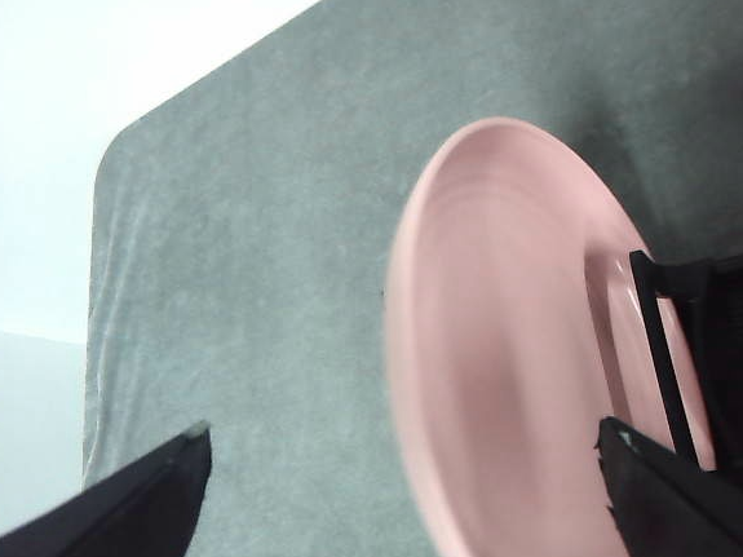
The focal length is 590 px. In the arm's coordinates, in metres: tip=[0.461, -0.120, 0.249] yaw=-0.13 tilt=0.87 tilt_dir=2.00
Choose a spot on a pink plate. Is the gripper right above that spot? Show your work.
Pink plate: at (525, 402)
Going straight down, the gripper lands at: (588, 471)
Error right in the image ≈ -0.014 m
Error up in the image ≈ 0.024 m
Image right, in the arm's axes = (cos(yaw), sin(yaw)) = (cos(-0.13), sin(-0.13)) = (0.992, -0.130)
Image up, in the arm's axes = (-sin(yaw), cos(yaw)) = (0.130, 0.992)
Move = error right × image right + error up × image up = -0.014 × (0.992, -0.130) + 0.024 × (0.130, 0.992) = (-0.011, 0.026) m
Target = tip + move = (0.461, -0.120) + (-0.011, 0.026) = (0.450, -0.094) m
Distance to move = √((-0.011)² + 0.026²) = 0.028 m
Lined up (within 0.02 m)? 0.028 ≥ 0.02, so no
